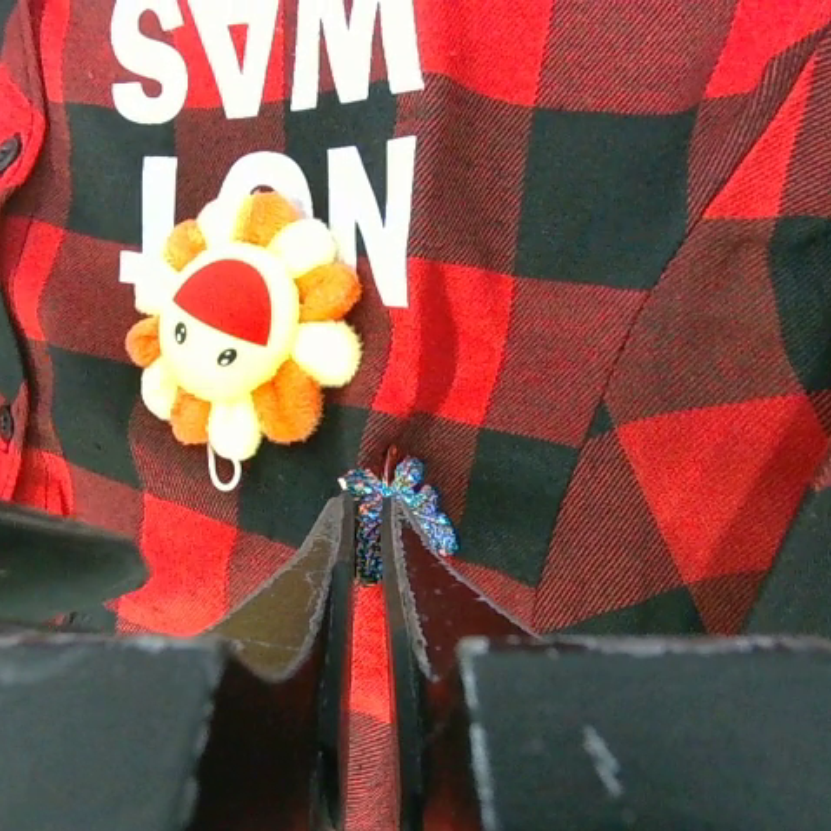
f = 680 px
Report the depth value at the brooch at pixel 369,520. Roughly is fine. 0.14 meters
